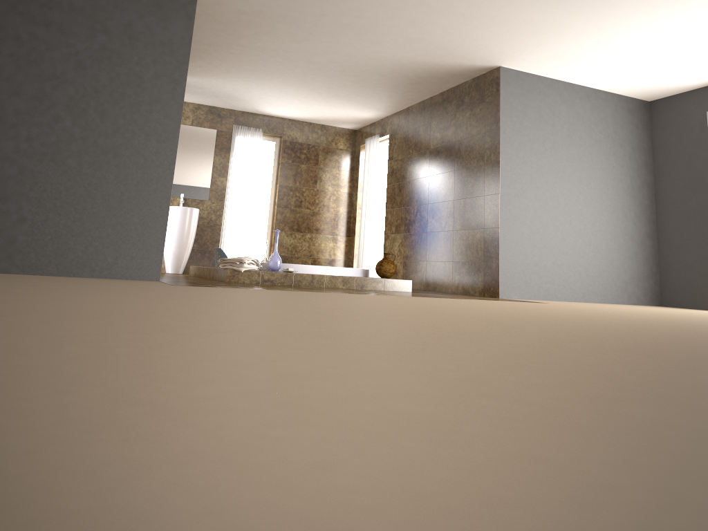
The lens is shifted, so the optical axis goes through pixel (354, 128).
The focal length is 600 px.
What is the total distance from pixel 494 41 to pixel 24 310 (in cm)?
508

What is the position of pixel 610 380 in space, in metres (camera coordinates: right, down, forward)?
(0.47, 0.46, 1.09)

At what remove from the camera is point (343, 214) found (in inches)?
381

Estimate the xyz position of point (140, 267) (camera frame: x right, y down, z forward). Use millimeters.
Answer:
(-1694, 1107, 4730)

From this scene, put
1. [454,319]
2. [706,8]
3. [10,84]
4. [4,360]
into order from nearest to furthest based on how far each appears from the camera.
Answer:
[4,360], [454,319], [10,84], [706,8]

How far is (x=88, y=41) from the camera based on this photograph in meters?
4.89

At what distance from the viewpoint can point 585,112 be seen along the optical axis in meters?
7.08

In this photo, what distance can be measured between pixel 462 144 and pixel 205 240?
405 centimetres

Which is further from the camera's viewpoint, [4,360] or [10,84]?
[10,84]

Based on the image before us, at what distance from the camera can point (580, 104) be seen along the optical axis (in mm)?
7067

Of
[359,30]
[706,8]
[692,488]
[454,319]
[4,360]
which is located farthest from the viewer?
[359,30]

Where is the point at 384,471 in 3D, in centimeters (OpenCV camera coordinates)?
(3, 29, 51)

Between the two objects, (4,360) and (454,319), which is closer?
(4,360)

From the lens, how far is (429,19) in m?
5.58

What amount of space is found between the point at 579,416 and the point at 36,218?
4.60m

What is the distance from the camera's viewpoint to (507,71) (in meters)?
6.69

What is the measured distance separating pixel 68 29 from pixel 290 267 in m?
3.02

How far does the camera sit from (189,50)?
206 inches

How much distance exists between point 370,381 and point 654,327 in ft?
7.85

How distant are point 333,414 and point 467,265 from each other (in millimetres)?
6220

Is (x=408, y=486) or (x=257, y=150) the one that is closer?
(x=408, y=486)

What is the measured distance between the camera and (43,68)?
15.5 ft

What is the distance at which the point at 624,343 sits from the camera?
1868mm
